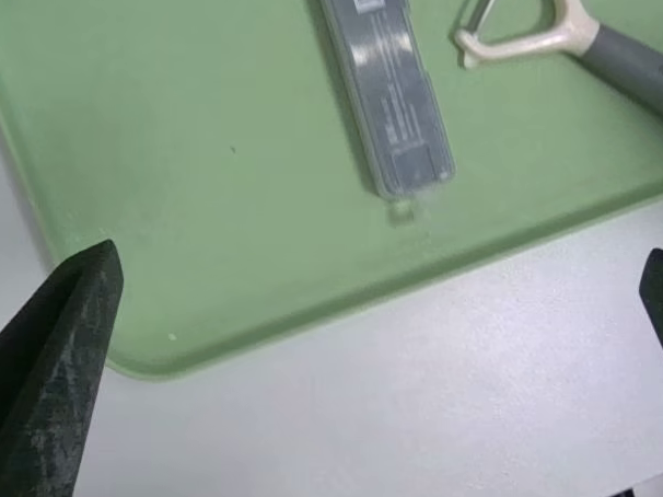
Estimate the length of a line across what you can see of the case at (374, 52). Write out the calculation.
Physical span ≈ 3.6 cm
Endpoints: (337, 64), (415, 41)
Span in pixels = √((415 − 337)² + (64 − 41)²) = 81 px
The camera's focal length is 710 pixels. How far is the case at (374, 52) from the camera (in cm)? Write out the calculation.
Depth = focal length × physical span ÷ span in pixels = 710 × 3.6 ÷ 81 = 31.6 cm
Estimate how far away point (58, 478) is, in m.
0.09
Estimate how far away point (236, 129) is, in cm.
31.4
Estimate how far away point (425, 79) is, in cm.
31.1
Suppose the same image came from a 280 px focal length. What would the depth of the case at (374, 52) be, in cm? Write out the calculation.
Depth = focal length × physical span ÷ span in pixels = 280 × 3.6 ÷ 81 = 12.4 cm
